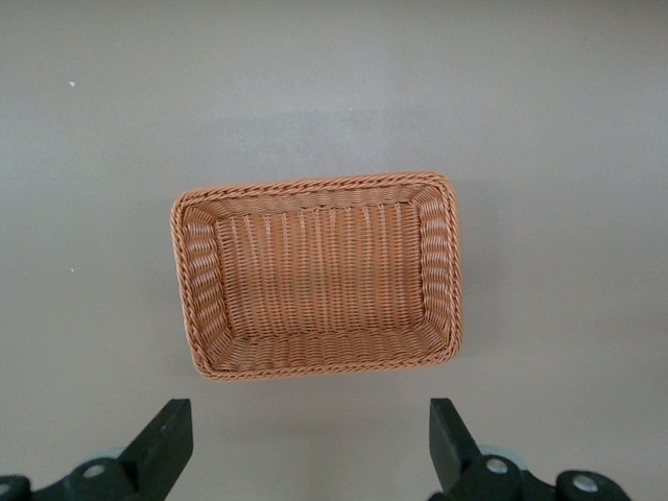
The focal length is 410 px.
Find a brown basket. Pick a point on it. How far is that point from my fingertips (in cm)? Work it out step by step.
Where the fingertips would meet: pixel (311, 407), depth ≈ 16.4 cm
Brown basket: pixel (309, 276), depth ≈ 55.0 cm
Forward = object depth − fingertip depth = 55.0 − 16.4 = 38.6 cm
Right of the fingertips ≈ -2.7 cm
Down from the fingertips ≈ -3.4 cm
Distance = √(forward² + right² + down²) = √(38.6² + (-2.7)² + (-3.4)²) = 38.8 cm
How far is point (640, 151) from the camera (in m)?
0.535
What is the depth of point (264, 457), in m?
0.594
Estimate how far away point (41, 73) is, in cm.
50.8
